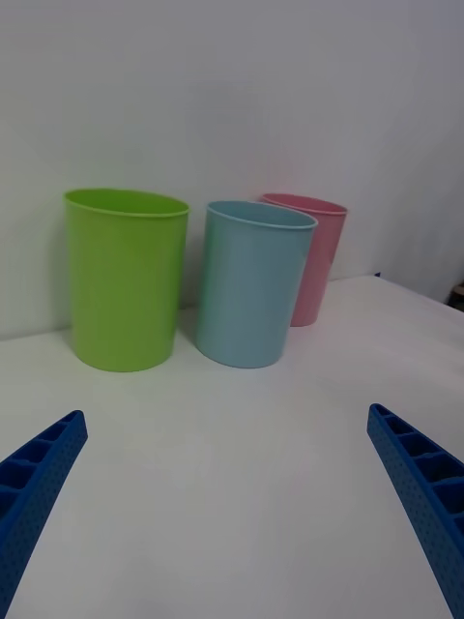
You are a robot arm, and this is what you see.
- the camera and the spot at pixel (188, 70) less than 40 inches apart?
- yes
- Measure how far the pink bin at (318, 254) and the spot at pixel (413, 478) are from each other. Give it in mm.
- Best guess: 553 millimetres.
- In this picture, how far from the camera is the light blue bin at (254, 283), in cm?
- Estimated at 49.4 centimetres.
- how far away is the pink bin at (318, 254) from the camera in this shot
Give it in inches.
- It's roughly 24.9 inches from the lens.
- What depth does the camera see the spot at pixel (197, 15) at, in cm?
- It's roughly 49.9 centimetres from the lens.
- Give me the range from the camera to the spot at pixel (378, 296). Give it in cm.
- 90.8 centimetres.
